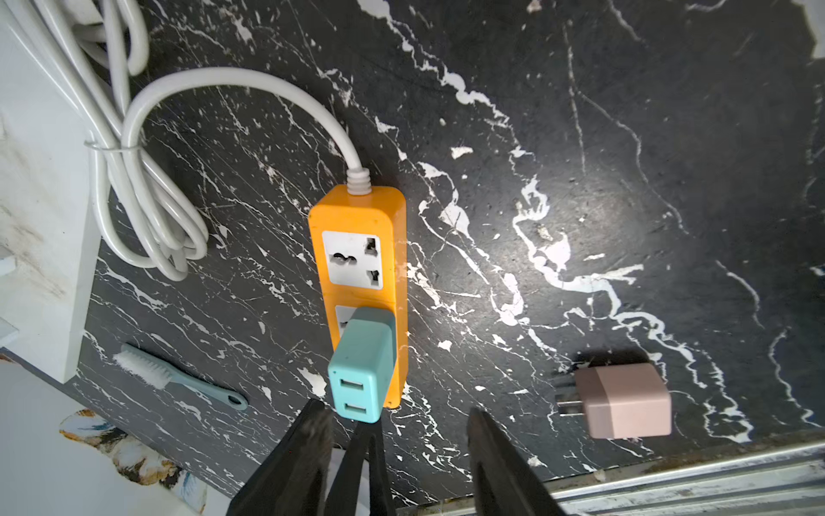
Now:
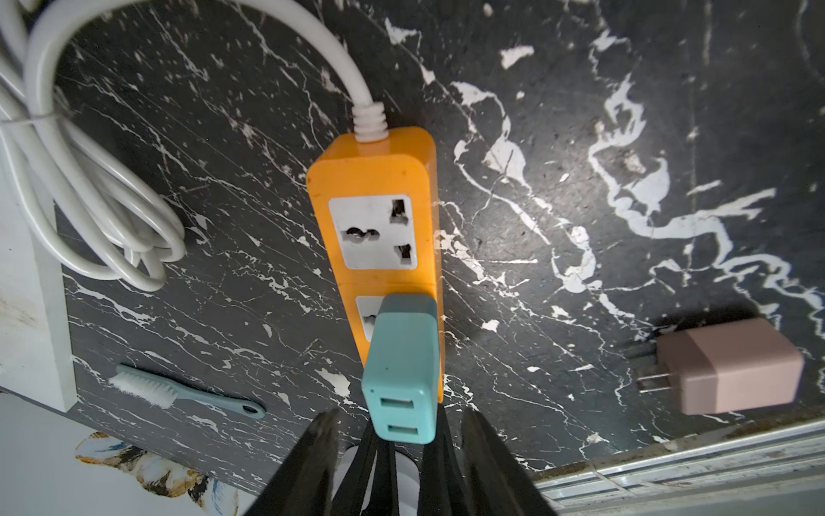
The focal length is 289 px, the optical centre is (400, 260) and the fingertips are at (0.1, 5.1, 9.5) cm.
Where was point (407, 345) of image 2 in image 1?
[365, 343]
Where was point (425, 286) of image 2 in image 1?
[387, 303]
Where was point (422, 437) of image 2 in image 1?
[368, 416]
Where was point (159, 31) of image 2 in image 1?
[219, 99]
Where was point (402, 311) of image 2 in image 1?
[368, 320]
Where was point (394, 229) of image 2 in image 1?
[367, 258]
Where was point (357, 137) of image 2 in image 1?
[348, 190]
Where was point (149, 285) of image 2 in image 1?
[176, 276]
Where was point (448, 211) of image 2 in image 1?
[413, 249]
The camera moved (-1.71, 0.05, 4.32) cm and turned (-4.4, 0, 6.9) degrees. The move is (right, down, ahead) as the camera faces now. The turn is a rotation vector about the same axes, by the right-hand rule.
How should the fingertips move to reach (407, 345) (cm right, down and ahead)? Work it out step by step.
Same point in image 1: (365, 343)
Lens distortion: small
Without the rotation = (365, 343) rotated by (4.4, 0, -6.9) degrees = (374, 323)
Disparity in x = 374 - 407 = -33 px
Pixels from centre = 374 - 400 = -26 px
Depth = (focal length · move right - pixels from centre · move ahead) / disparity = (289 · (-1.71) - (-26) · 4.32) / (-33) = (-494.19 - (-112.32)) / (-33) = -381.87 / (-33) = 11.6 cm
Right of the camera ≈ 0.3 cm
Down from the camera ≈ 3.2 cm
Offset = (right, down, depth) - fingertips = (0.3, 3.2, 11.6) - (0.1, 5.1, 9.5) = (0.2, -1.9, 2.1) cm
Between the fingers? no
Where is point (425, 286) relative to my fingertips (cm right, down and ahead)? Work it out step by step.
Same point in image 1: (387, 303)
Lens distortion: small
Without the rotation = (387, 303) rotated by (4.4, 0, -6.9) degrees = (391, 282)
Disparity in x = 391 - 425 = -34 px
Pixels from centre = 391 - 400 = -9 px
Depth = (focal length · move right - pixels from centre · move ahead) / disparity = (289 · (-1.71) - (-9) · 4.32) / (-34) = (-494.19 - (-38.88)) / (-34) = -455.31 / (-34) = 13.4 cm
Right of the camera = (x - centre x) · depth / focal length = (425 - 400) · 13.4 / 289 = 1.2 cm
Down from the camera = (y - centre y) · depth / focal length = (286 - 260) · 13.4 / 289 = 1.2 cm
Offset = (right, down, depth) - fingertips = (1.2, 1.2, 13.4) - (0.1, 5.1, 9.5) = (1.1, -3.9, 3.9) cm
Between the fingers? no
